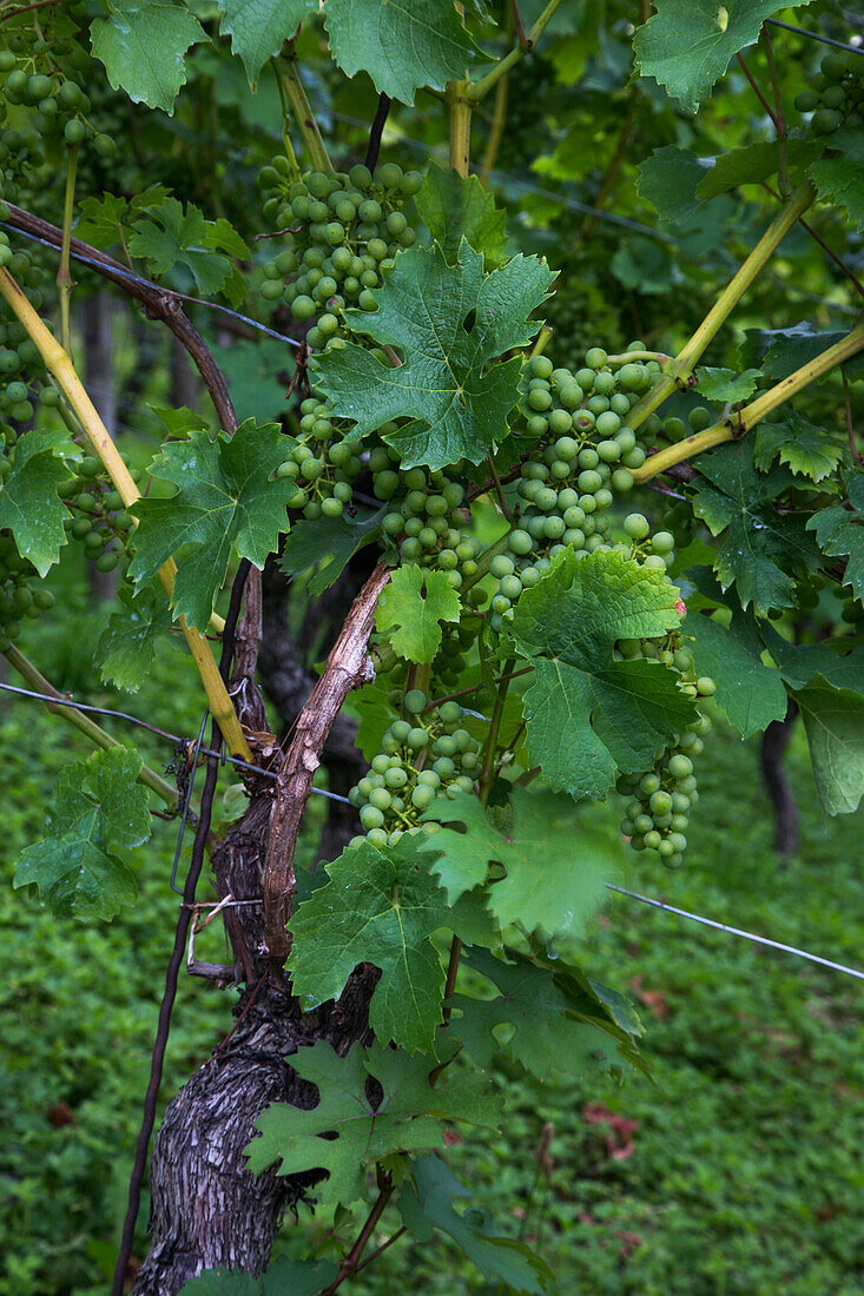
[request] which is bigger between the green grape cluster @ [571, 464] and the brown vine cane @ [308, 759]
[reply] the brown vine cane
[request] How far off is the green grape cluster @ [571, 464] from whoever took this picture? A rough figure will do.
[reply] about 693 mm
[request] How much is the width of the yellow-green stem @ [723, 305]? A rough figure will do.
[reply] about 10 mm
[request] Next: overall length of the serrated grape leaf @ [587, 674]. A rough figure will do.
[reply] about 117 mm
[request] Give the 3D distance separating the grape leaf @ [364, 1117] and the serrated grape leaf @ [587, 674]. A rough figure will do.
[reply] about 262 mm
